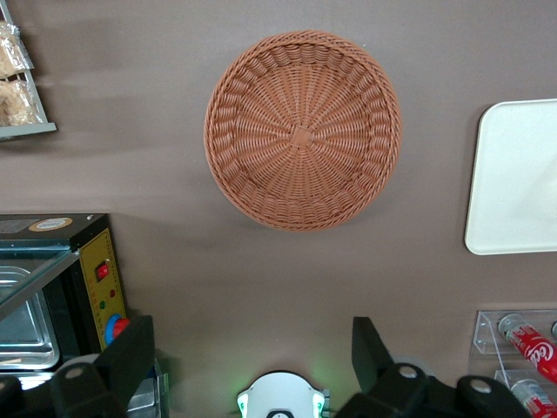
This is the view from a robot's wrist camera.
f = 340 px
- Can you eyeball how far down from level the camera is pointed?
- 72 degrees.
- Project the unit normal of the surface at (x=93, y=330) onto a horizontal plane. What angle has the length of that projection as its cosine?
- 13 degrees.
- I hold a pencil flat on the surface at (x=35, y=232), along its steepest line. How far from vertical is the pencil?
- 0 degrees.
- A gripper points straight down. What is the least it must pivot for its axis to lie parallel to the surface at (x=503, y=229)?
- 89 degrees.
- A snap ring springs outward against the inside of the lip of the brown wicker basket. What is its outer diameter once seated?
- 27.5 centimeters.
